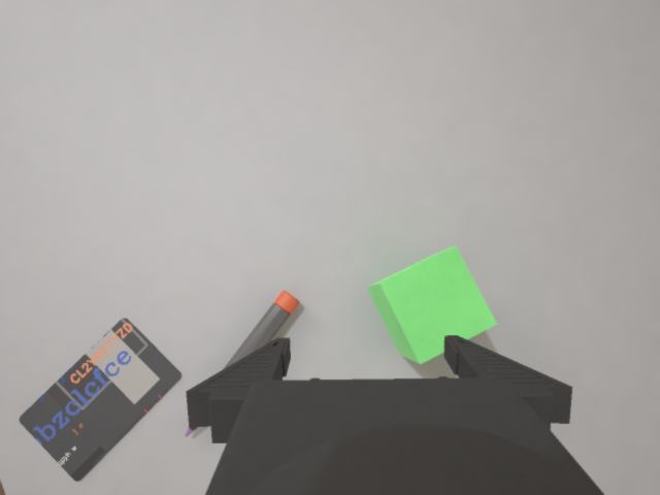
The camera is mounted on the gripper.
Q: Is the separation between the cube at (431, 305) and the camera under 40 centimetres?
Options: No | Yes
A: Yes
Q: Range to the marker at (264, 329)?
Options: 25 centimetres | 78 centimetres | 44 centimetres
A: 25 centimetres
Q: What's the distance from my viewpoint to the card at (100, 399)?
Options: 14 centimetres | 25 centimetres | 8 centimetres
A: 25 centimetres
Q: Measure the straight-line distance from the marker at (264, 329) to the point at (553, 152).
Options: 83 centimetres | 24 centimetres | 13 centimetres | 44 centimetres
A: 24 centimetres
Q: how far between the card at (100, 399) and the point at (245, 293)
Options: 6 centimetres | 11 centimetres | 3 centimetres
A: 11 centimetres
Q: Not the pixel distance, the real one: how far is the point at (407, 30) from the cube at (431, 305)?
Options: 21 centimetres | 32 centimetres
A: 21 centimetres
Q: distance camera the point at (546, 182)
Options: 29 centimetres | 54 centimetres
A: 29 centimetres
